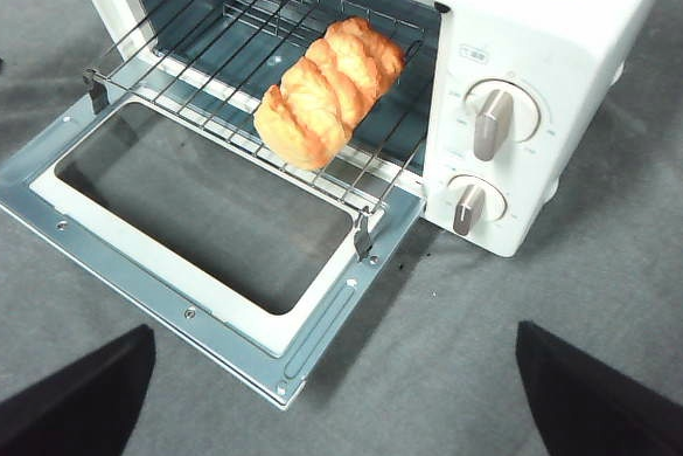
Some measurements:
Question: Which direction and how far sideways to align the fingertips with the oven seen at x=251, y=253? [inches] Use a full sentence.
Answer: Lining my fingers up with the oven seen at x=251, y=253 takes a sideways move of 2.5 inches to the left.

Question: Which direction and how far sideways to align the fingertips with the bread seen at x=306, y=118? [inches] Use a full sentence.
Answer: Lining my fingers up with the bread seen at x=306, y=118 takes a sideways move of 0.7 inches to the left.

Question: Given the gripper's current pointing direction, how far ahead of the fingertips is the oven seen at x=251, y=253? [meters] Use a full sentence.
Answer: Counting only the direction the gripper points, the oven seen at x=251, y=253 is ahead of the jaw tips by 0.258 meters.

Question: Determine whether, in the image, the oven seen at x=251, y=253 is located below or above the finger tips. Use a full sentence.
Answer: The oven seen at x=251, y=253 appears above the finger tips in the image.

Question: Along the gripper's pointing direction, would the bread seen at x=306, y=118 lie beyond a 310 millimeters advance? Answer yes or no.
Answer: no

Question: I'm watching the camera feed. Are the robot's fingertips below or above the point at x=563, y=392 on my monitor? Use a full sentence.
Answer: In the 2D image, the robot's fingertips are above the point at x=563, y=392.

